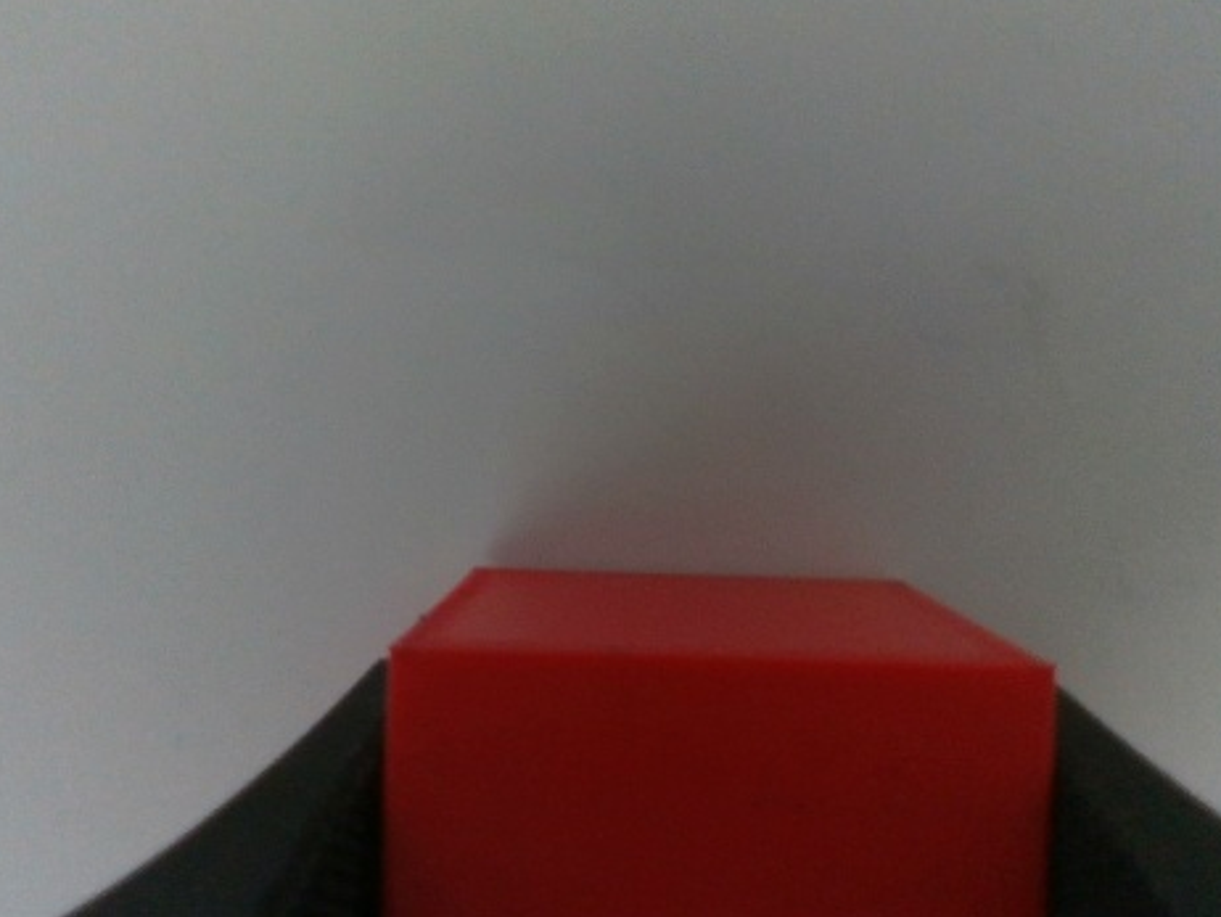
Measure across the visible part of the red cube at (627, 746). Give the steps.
Physical size ~ 5.2 cm
Edges: (387, 746), (1053, 746)
Apparent size = 1053 - 387 = 666 px
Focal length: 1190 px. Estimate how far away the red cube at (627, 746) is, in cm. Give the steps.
Distance = focal length * physical size / apparent size = 1190 * 5.2 / 666 = 9.3 cm
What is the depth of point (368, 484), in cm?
13.2
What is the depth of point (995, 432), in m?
0.133
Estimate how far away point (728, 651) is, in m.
0.090
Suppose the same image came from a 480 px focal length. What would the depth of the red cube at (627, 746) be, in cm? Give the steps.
Distance = focal length * physical size / apparent size = 480 * 5.2 / 666 = 3.7 cm
